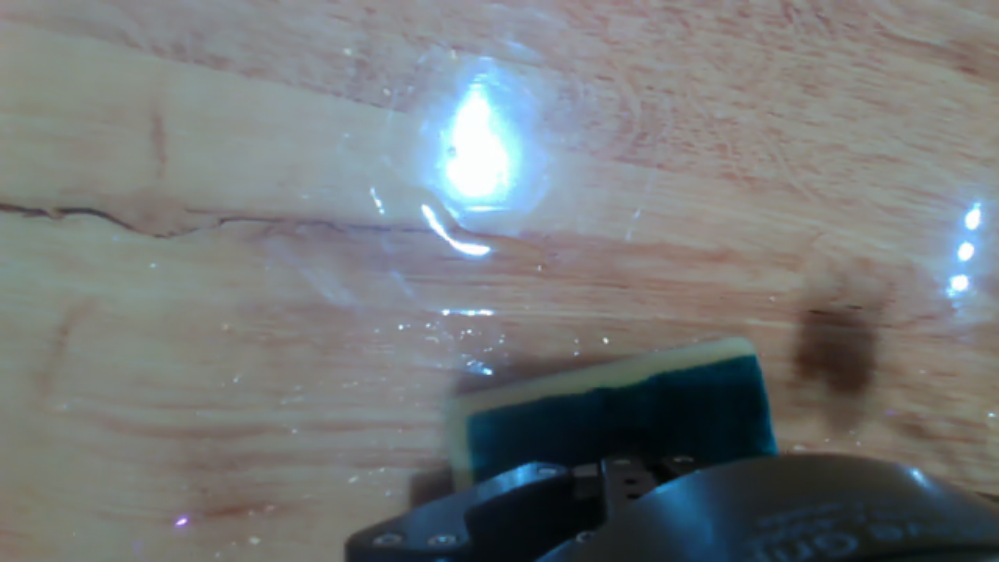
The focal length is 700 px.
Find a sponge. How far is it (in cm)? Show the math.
Location: (671, 403)
Endpoints: (449, 444), (765, 394)
Size in pixels = sqrt((765 - 449)^2 + (444 - 394)^2) = 320 px
Real size ≈ 10.0 cm
Depth = focal length * real size / size in pixels = 700 * 10.0 / 320 = 21.9 cm
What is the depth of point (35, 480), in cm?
22.6
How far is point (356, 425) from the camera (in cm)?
22.9
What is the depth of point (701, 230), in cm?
23.0
